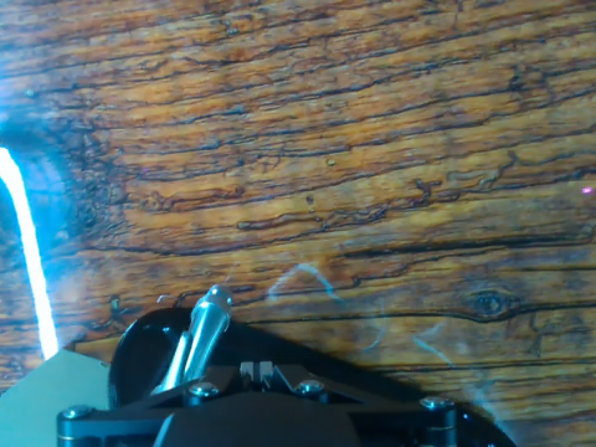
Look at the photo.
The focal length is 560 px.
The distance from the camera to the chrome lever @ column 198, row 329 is 30 cm.
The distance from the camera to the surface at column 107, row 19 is 42 cm.
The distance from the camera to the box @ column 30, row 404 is 35 cm.
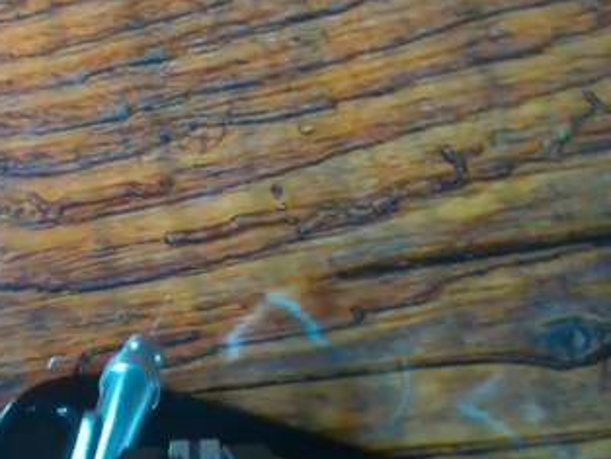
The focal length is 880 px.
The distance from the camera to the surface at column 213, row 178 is 43 cm.
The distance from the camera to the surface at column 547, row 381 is 45 cm.
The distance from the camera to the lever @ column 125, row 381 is 30 cm.
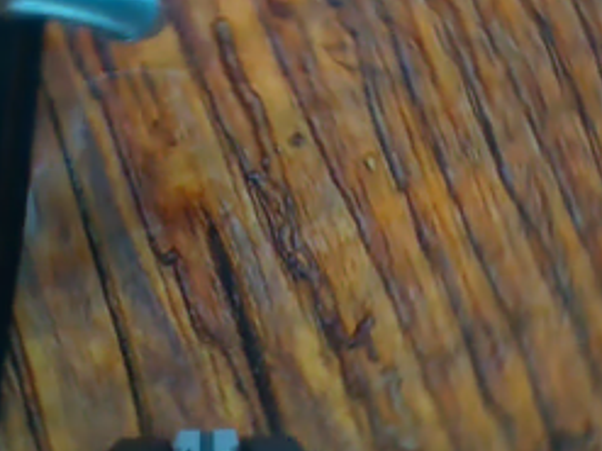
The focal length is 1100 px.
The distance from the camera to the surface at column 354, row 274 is 48 cm.
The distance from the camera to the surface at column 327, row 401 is 48 cm.
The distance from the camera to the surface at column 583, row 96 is 49 cm.
